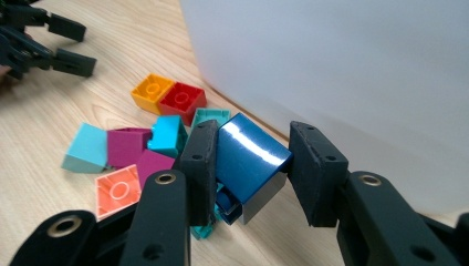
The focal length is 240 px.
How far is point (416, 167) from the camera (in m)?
0.126
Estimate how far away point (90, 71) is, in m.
0.278
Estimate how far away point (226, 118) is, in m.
0.219
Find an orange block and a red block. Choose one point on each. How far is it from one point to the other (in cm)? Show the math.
Orange block: at (150, 91), depth ≈ 23.6 cm
Red block: at (185, 99), depth ≈ 22.7 cm
Gap across the image ≈ 3.7 cm
Depth gap = 23.6 - 22.7 = 0.9 cm
Total distance = sqrt(gap across the image^2 + depth gap^2) = sqrt(3.7^2 + 0.9^2) = 3.8 cm
